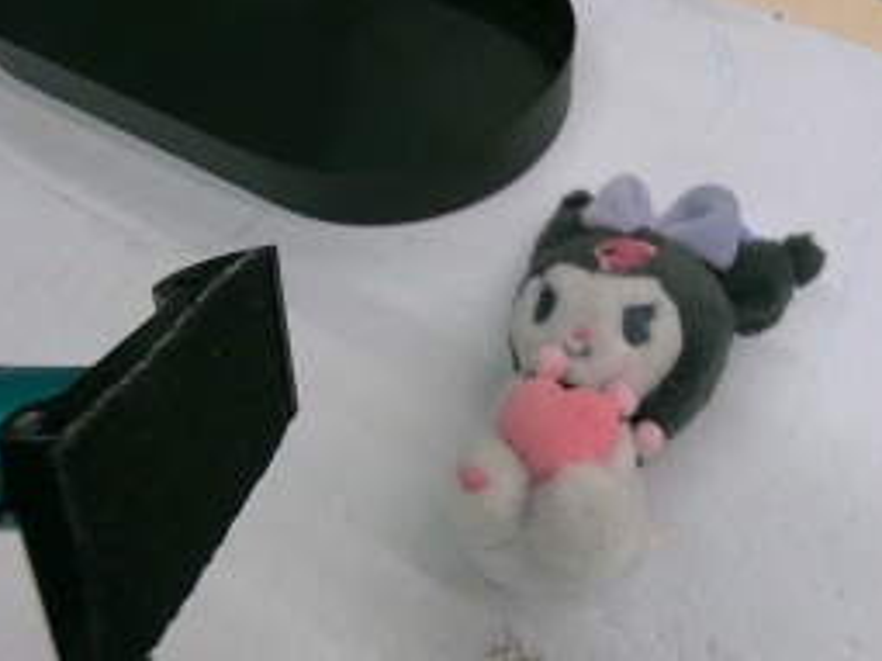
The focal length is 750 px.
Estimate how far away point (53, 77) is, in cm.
29.7
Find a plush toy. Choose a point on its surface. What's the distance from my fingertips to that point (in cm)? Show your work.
Where the fingertips would meet: pixel (611, 302), depth ~ 11.2 cm
Plush toy: pixel (648, 288), depth ~ 19.8 cm
Forward = object depth - fingertip depth = 19.8 - 11.2 = 8.6 cm
Right of the fingertips ~ 1.7 cm
Down from the fingertips ~ 0.3 cm
Distance = sqrt(forward**2 + right**2 + down**2) = sqrt(8.6**2 + 1.7**2 + 0.3**2) = 8.8 cm
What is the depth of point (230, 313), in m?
0.081
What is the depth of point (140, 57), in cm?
33.1
